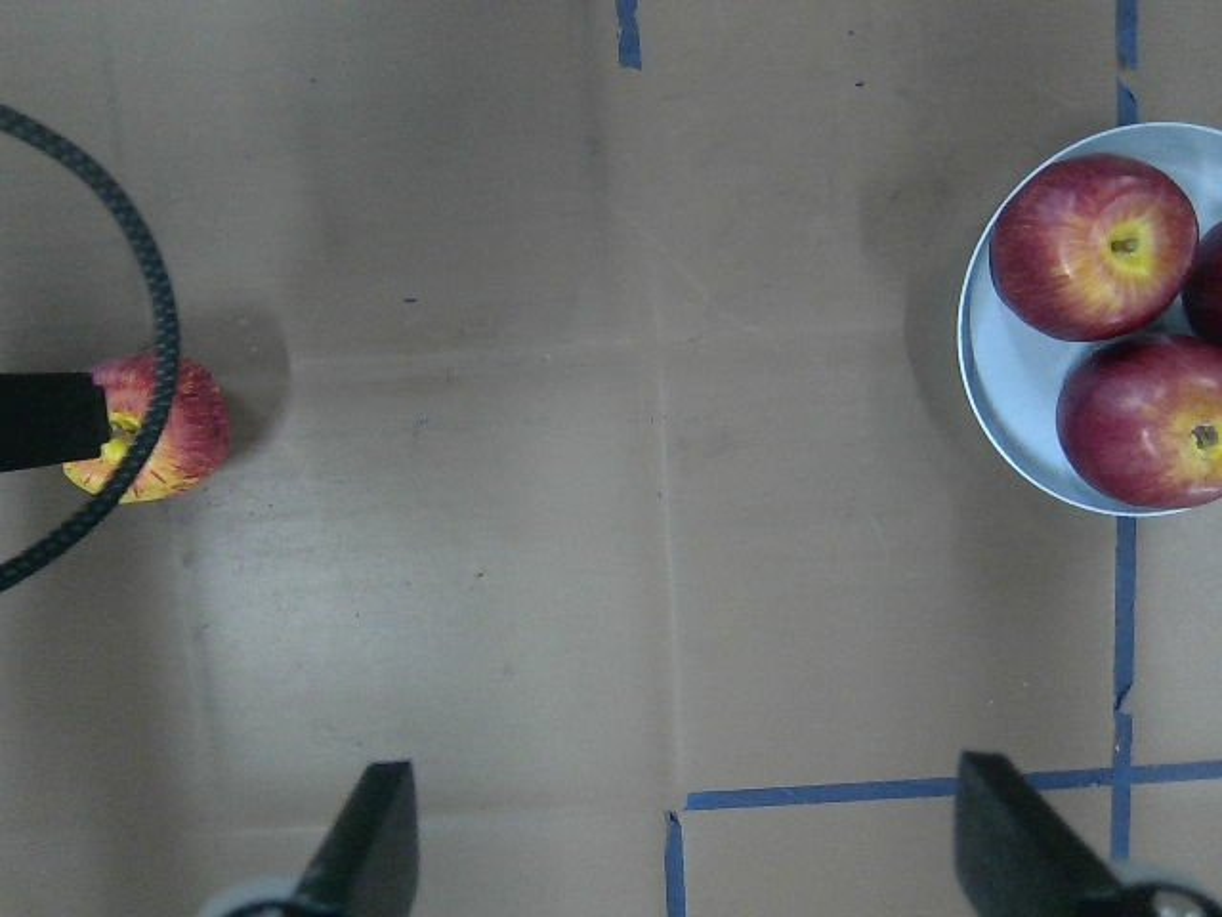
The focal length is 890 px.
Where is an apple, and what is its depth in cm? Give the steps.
Location: (1093, 243)
Edge pixels: (1007, 203), (1179, 289)
Apparent size = √((1179 - 1007)² + (289 - 203)²) = 192 px
True size ≈ 7.8 cm
Distance = focal length · true size / apparent size = 890 · 7.8 / 192 = 36.2 cm
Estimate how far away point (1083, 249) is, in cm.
35.8
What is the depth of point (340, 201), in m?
0.428
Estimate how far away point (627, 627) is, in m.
0.457
